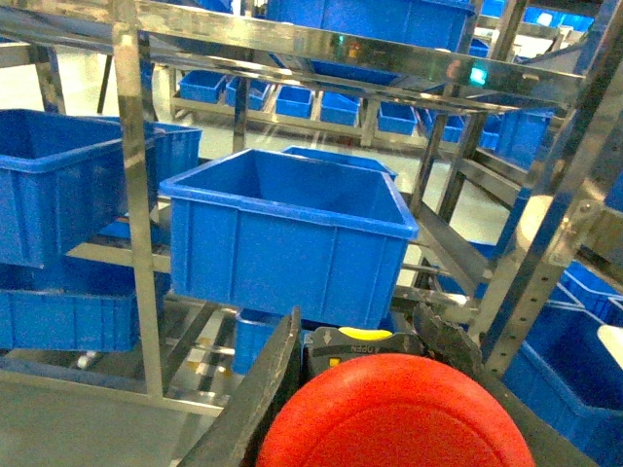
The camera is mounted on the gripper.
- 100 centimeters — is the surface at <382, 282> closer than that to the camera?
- Yes.
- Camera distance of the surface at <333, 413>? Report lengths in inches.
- 2.4 inches.
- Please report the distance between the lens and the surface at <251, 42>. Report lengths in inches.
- 21.4 inches.
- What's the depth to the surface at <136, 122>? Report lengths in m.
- 0.602 meters.
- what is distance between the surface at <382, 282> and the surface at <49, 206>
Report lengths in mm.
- 506 millimeters.
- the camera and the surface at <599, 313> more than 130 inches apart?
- No.
